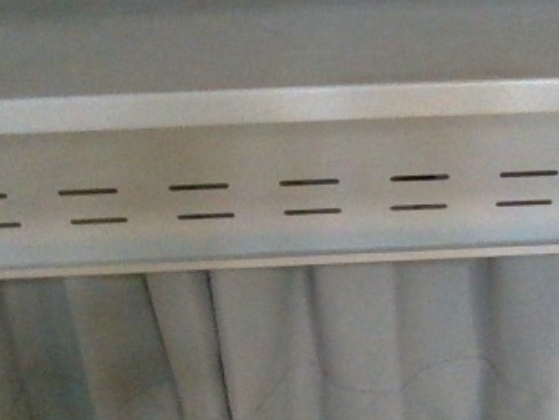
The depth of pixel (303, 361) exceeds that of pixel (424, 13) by 9.9 in.
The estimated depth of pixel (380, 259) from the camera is 24.0 in.
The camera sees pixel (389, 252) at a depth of 23.9 in.
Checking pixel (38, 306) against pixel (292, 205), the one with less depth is pixel (292, 205).
